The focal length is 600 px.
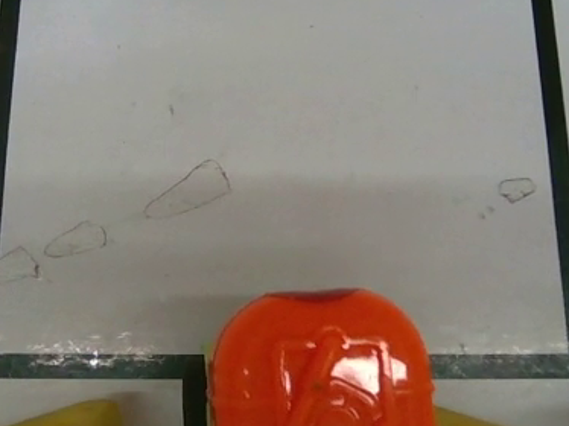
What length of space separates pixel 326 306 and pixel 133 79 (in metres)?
0.061

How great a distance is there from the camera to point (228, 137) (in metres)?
0.107

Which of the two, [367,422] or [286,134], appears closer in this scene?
[367,422]

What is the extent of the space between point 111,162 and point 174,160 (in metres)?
0.011

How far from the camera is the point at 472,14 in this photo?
114 millimetres

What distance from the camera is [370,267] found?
4.07 inches

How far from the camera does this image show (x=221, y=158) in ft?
0.347

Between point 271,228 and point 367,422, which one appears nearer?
point 367,422

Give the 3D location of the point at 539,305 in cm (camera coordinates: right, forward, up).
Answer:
(4.3, 10.4, -1.6)

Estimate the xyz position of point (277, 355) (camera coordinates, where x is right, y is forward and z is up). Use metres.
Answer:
(-0.001, 0.066, -0.016)

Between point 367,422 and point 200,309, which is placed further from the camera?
point 200,309

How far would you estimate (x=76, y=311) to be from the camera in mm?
99

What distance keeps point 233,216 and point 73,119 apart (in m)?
0.034

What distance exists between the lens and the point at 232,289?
0.101 meters

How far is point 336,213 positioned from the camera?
4.14 inches

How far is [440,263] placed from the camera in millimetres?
104

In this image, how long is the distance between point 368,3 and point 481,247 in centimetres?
4.9

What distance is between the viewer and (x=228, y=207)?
0.104 m

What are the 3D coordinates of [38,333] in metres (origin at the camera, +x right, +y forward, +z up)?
(-0.041, 0.098, -0.020)

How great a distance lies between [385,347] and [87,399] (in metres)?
0.054

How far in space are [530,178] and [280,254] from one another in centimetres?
4.6
